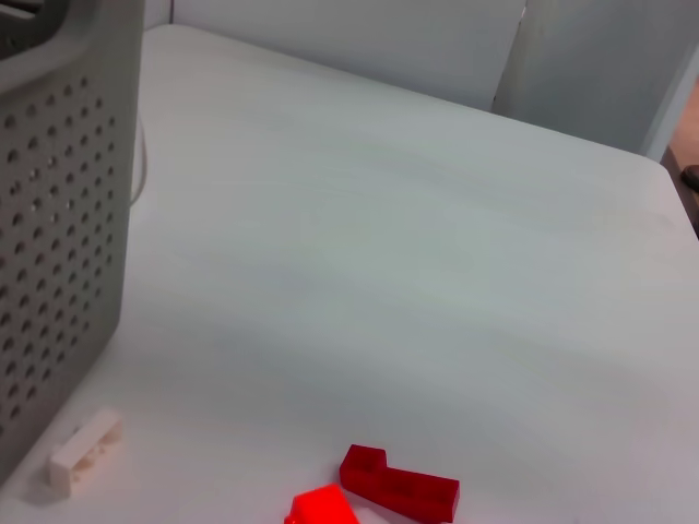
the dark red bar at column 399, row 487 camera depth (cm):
28
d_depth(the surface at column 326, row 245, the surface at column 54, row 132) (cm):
24
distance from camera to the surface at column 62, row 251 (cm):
23
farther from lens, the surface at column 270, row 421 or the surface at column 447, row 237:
surface at column 447, row 237
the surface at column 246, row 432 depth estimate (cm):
30
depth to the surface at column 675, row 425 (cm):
36
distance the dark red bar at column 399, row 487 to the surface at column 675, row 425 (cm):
18
